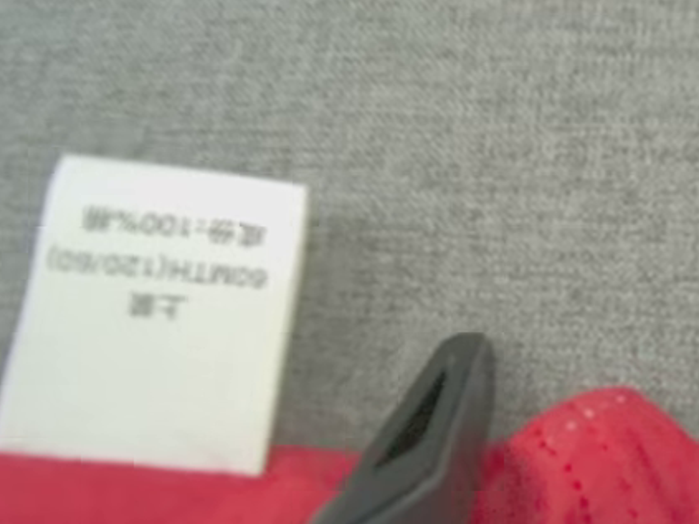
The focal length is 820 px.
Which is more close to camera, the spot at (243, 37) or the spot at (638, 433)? the spot at (638, 433)
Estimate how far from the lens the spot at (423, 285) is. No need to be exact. 11 centimeters
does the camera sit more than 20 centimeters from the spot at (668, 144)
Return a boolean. false
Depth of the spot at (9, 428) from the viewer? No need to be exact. 10 centimeters
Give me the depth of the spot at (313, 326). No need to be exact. 11 centimeters
